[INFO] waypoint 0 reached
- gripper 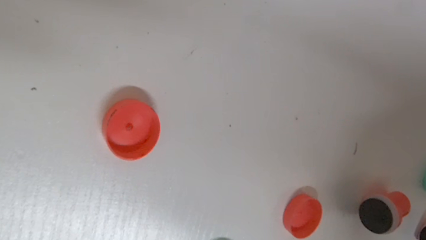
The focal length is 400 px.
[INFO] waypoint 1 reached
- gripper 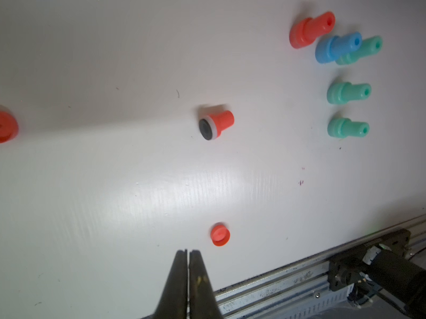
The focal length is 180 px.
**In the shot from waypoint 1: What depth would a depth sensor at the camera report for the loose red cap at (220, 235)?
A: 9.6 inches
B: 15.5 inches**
A

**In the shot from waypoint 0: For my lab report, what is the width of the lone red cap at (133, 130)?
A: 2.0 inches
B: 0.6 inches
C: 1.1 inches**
C

